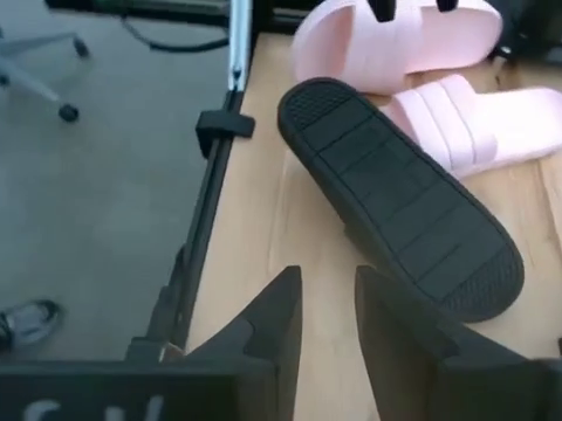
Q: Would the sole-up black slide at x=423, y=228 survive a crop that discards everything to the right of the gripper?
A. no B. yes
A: A.
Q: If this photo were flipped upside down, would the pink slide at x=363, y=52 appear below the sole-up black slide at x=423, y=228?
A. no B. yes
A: B.
